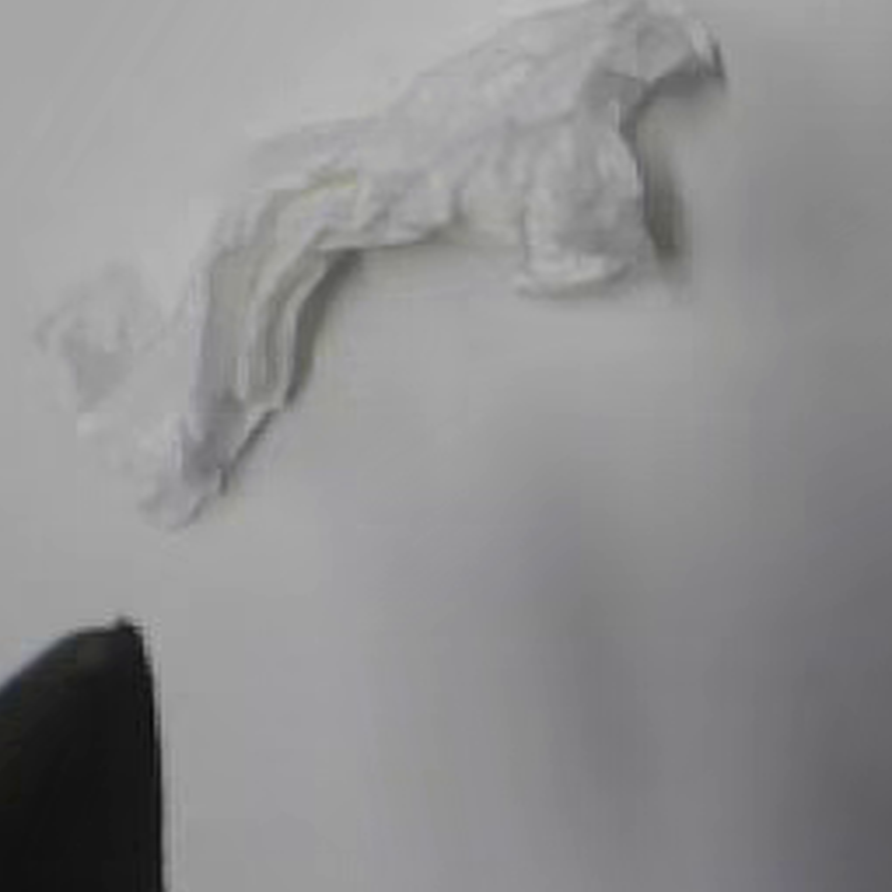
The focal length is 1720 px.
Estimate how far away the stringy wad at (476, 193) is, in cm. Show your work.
Real span ≈ 10.7 cm
Edge pixels: (83, 411), (719, 59)
Apparent span = √((719 − 83)² + (411 − 59)²) = 727 px
Depth = focal length × real span / apparent span = 1720 × 10.7 / 727 = 25.3 cm
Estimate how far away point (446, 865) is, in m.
0.26
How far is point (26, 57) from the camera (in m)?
0.26
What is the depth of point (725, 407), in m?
0.26
